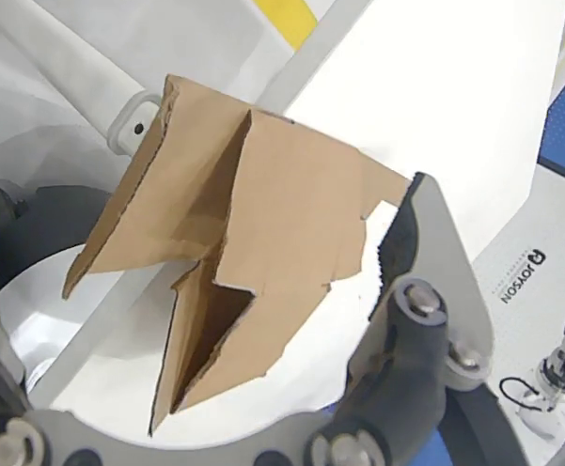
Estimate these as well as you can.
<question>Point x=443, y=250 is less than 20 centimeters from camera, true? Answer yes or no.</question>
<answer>yes</answer>
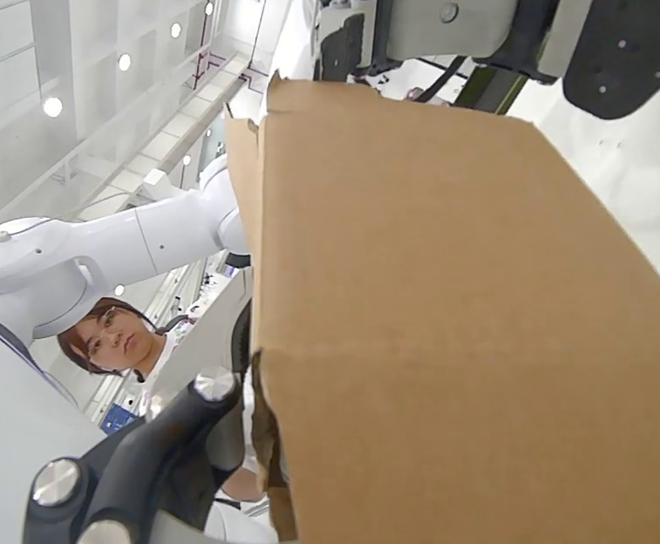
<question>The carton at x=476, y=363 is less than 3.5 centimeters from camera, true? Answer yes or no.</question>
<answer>no</answer>
